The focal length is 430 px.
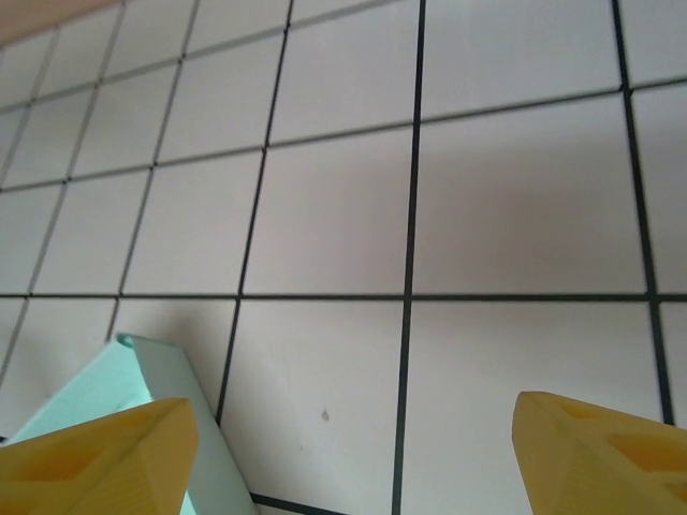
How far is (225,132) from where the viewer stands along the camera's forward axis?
0.296 metres

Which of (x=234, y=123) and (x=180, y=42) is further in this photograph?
(x=180, y=42)

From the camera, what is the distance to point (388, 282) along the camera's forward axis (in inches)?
8.38

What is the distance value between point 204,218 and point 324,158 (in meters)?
0.090

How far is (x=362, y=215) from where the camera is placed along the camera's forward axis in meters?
0.231

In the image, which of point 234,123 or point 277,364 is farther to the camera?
point 234,123

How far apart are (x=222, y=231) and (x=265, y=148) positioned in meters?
0.061

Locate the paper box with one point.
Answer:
(161, 370)

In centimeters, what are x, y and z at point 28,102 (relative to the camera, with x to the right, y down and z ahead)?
(-32.1, -16.3, 42.8)

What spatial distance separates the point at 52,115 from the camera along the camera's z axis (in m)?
0.400

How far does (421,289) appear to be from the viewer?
205mm

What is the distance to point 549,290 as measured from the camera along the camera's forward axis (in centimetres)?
18.3

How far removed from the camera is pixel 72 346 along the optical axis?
288mm

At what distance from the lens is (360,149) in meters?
0.246

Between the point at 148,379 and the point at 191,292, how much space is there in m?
0.070

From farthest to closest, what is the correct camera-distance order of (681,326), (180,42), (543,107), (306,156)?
1. (180,42)
2. (306,156)
3. (543,107)
4. (681,326)

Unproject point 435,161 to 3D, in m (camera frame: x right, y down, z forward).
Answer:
(0.049, -0.053, 0.224)

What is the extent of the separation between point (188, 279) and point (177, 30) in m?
0.235
